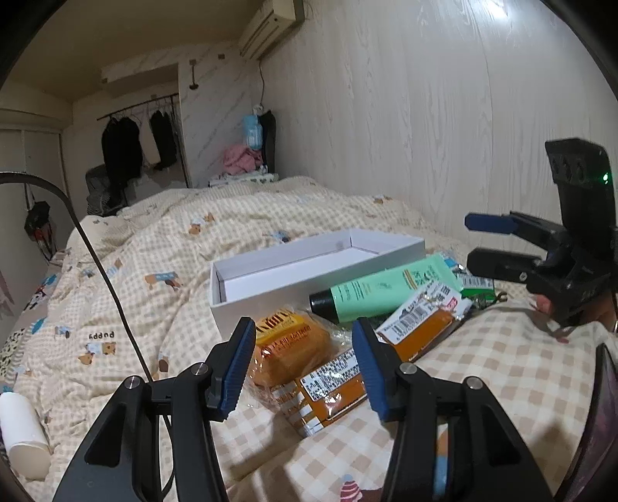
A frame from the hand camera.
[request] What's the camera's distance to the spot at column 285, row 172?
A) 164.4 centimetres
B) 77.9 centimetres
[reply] A
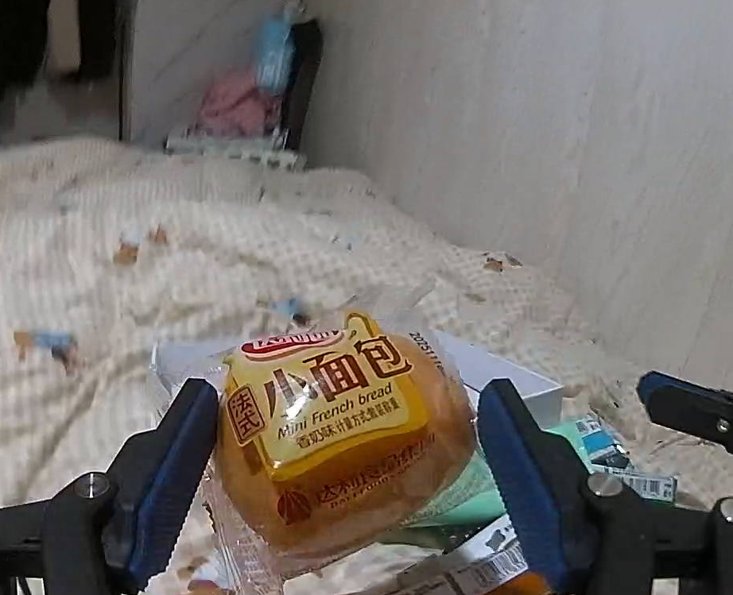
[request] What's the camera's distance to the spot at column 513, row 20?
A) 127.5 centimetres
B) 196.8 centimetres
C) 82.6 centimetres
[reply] C
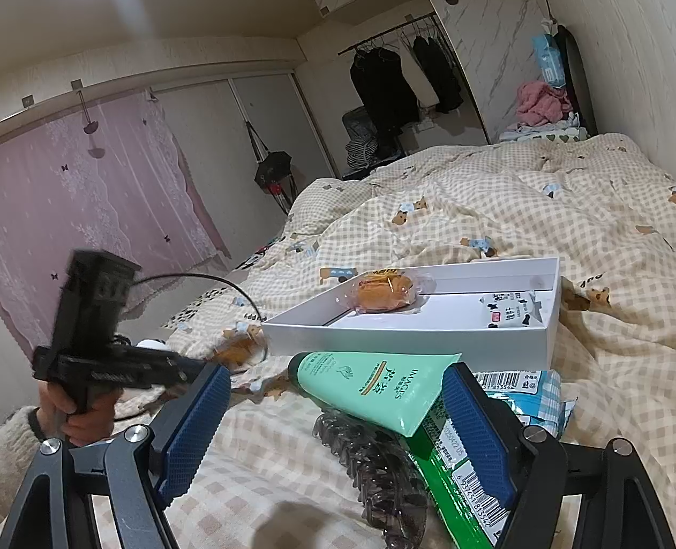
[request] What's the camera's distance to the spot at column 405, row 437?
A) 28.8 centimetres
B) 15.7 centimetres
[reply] B
